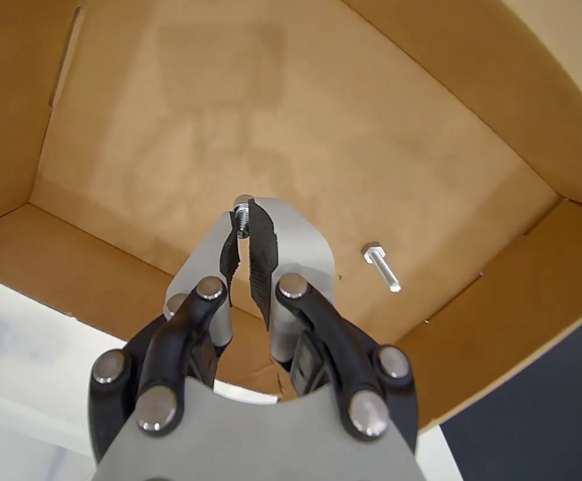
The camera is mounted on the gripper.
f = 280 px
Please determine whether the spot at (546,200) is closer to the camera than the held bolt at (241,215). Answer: nope
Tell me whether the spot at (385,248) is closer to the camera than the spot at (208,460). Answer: nope
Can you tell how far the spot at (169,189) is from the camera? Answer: 17.4 cm
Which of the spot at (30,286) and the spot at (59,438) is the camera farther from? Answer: the spot at (59,438)
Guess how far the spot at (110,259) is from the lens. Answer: 18.3 cm
